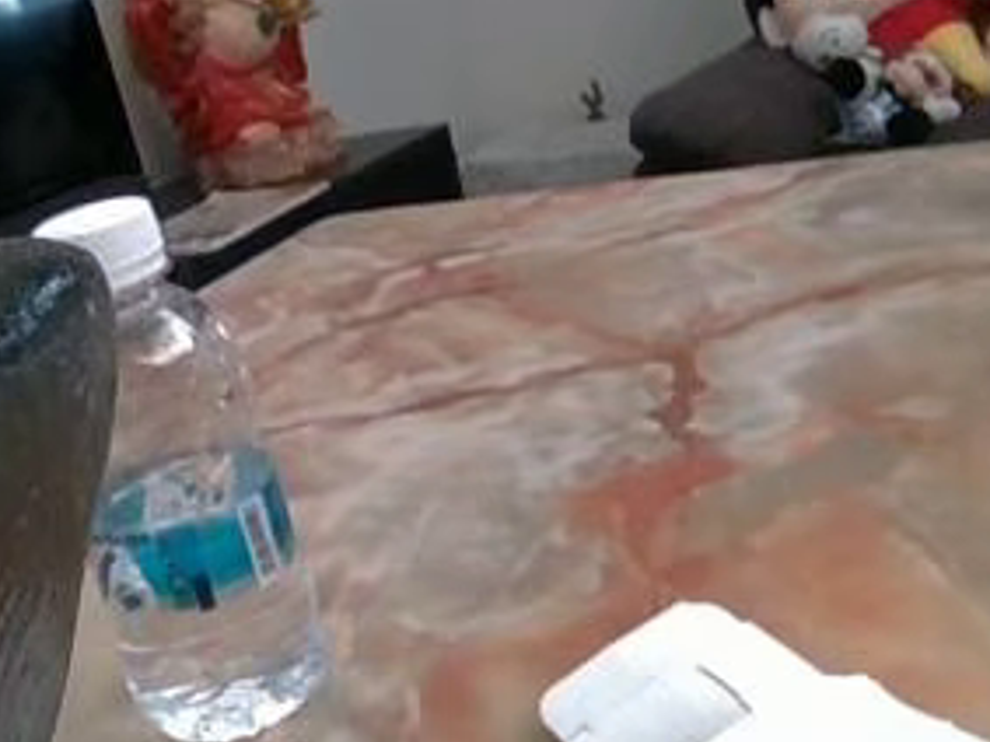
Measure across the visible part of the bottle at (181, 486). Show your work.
Real span ≈ 13.4 cm
Edges: (110, 202), (244, 735)
Span in pixels = √((244 - 110)² + (735 - 202)²) = 550 px
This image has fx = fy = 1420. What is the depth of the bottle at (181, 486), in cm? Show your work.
Distance = focal length × real span / span in pixels = 1420 × 13.4 / 550 = 34.6 cm
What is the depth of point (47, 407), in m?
0.081
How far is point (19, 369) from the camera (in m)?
0.076
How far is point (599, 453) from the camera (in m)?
0.470
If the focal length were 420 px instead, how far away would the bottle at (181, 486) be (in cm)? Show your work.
Distance = focal length × real span / span in pixels = 420 × 13.4 / 550 = 10.2 cm
